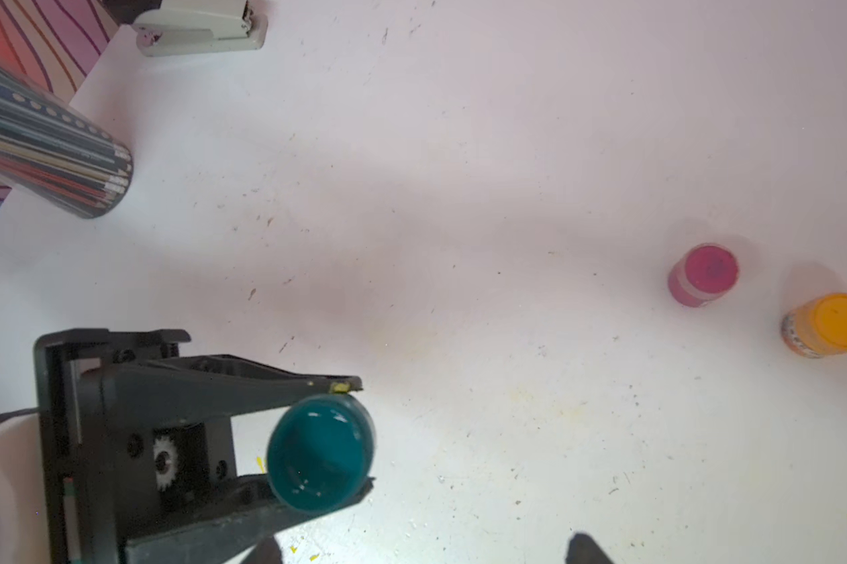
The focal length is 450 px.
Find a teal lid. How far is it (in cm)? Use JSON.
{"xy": [321, 440], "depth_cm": 14.0}
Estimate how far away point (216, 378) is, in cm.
15.5
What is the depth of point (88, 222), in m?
0.455
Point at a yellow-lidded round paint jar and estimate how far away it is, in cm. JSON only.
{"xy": [831, 325], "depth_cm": 26.7}
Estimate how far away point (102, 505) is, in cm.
14.8
